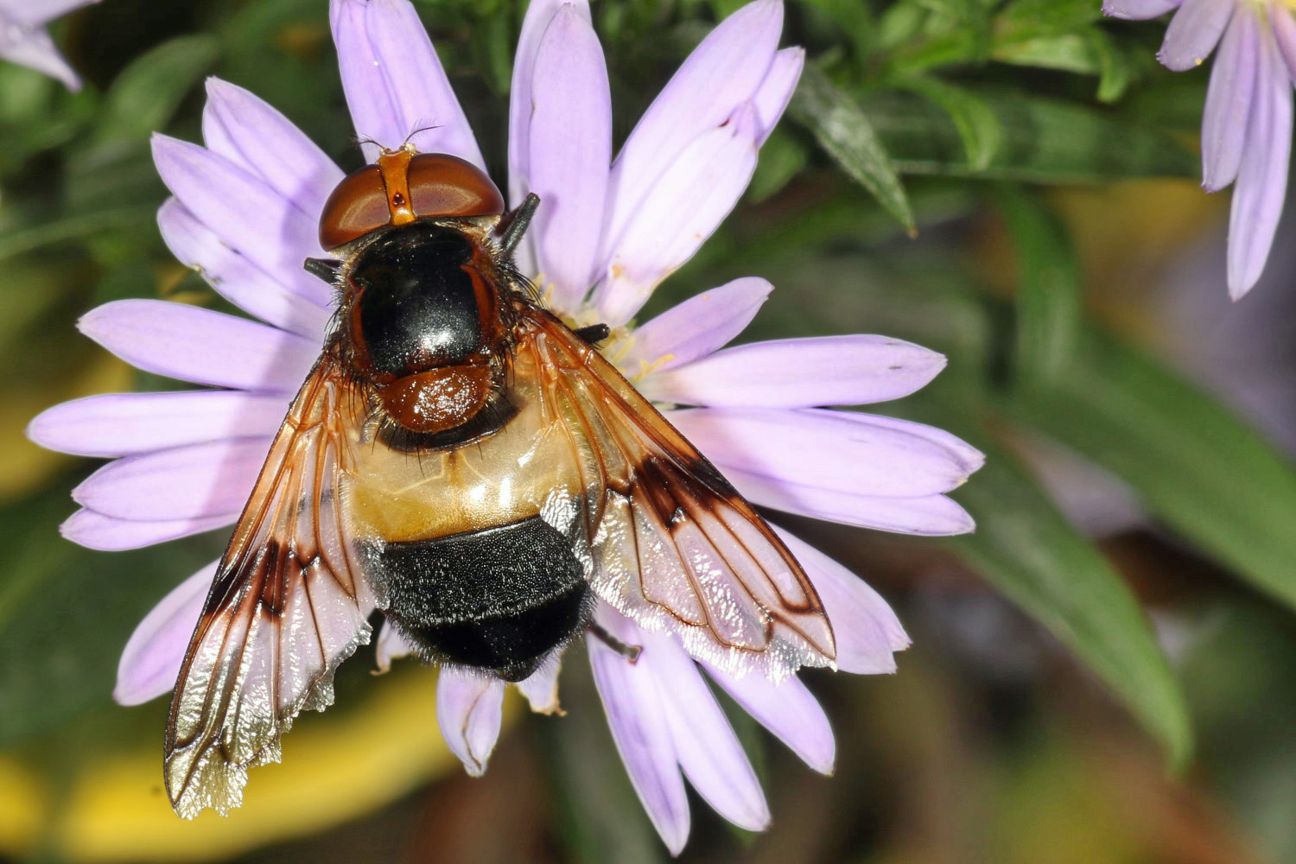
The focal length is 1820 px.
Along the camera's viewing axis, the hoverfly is 5.2 cm out.
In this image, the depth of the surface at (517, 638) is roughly 5.3 cm.
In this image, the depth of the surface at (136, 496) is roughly 5.5 cm.
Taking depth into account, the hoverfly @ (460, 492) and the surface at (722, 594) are 0.8 cm apart.
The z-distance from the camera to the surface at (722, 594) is 5.1 cm.
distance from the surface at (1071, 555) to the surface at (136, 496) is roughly 3.3 cm
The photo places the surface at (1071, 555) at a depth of 6.6 cm.
